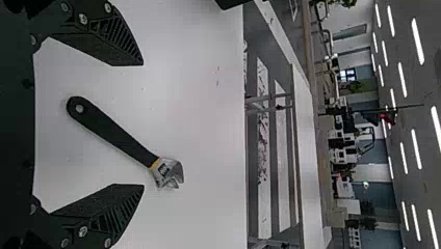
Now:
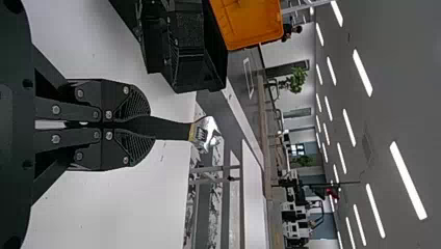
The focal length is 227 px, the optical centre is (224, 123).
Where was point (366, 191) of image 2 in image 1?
[430, 114]
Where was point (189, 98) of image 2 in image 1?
[236, 15]
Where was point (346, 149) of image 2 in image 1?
[410, 70]
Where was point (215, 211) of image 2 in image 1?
[263, 140]
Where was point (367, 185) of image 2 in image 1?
[433, 107]
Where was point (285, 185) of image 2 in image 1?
[333, 113]
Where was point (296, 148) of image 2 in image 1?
[346, 74]
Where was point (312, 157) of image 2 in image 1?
[365, 82]
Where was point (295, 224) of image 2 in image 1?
[343, 151]
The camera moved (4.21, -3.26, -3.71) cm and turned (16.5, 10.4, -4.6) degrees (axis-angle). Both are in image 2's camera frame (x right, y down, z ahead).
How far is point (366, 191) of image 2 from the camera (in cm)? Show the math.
In image 1: (430, 114)
Lens distortion: small
Corrected for the turn = (430, 114) rotated by (-16.5, -10.4, 4.6) degrees = (368, 191)
Disparity in x = 368 − 366 = 2 px, too small to triangulate
Depth ≈ 605.6 cm
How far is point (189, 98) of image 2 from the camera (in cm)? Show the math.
In image 1: (236, 15)
Lens distortion: small
Corrected for the turn = (236, 15) rotated by (-16.5, -10.4, 4.6) degrees = (201, 87)
Disparity in x = 201 − 189 = 12 px
Pixels from centre = 201 − 224 = -23 px
Depth = (focal length × move right − pixels from centre × move ahead) ÷ disparity = (227 × 4.21 − (-23) × (-3.71)) ÷ 12 = (955.67 − 85.33) ÷ 12 = 870.34 ÷ 12 = 72.5 cm
